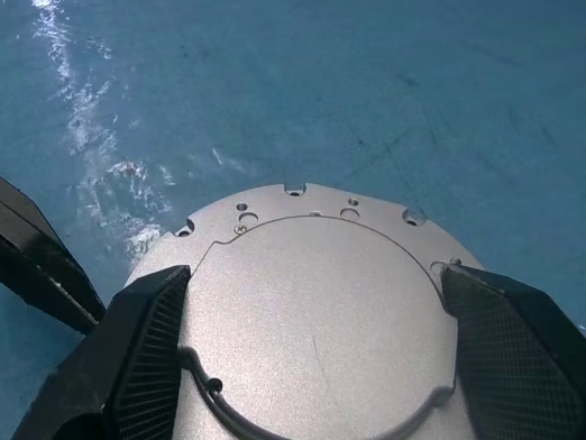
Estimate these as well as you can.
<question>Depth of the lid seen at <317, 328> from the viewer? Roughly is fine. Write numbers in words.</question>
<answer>ten centimetres</answer>
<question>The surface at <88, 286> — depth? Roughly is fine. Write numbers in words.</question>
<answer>eleven centimetres</answer>
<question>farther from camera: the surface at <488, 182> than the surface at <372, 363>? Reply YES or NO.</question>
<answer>YES</answer>
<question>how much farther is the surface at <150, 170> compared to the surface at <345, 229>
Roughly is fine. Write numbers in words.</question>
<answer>six centimetres</answer>
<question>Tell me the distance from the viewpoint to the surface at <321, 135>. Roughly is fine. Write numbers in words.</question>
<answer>twenty centimetres</answer>
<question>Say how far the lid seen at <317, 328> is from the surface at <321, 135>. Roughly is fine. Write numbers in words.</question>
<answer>twelve centimetres</answer>
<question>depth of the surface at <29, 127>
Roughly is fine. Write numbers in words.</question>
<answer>eighteen centimetres</answer>
